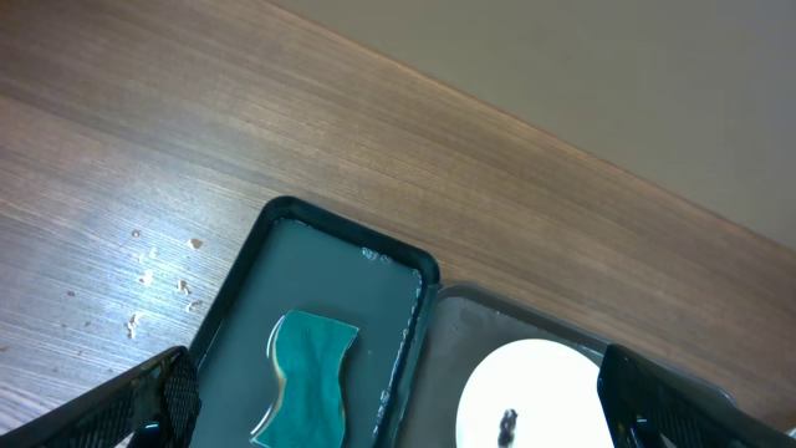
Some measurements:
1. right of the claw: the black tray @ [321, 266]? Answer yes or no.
No
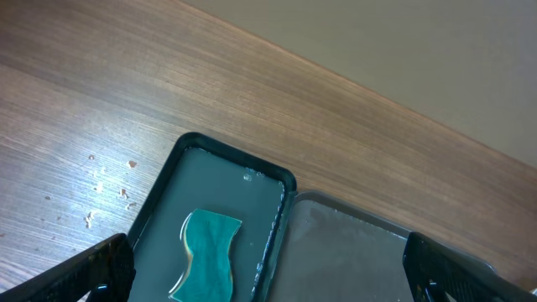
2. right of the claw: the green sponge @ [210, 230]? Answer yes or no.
No
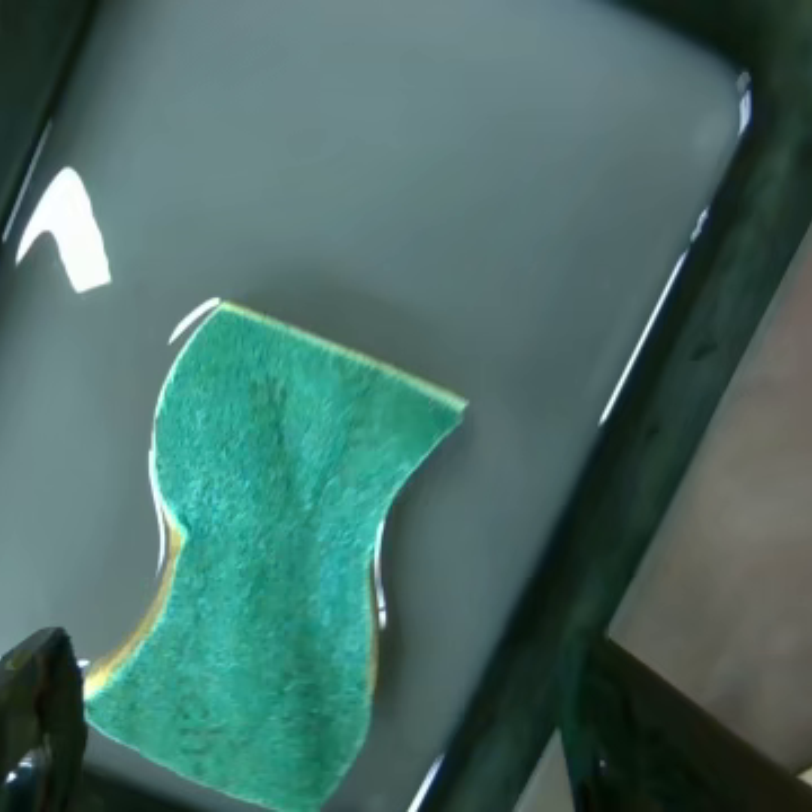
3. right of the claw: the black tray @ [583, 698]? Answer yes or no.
Yes
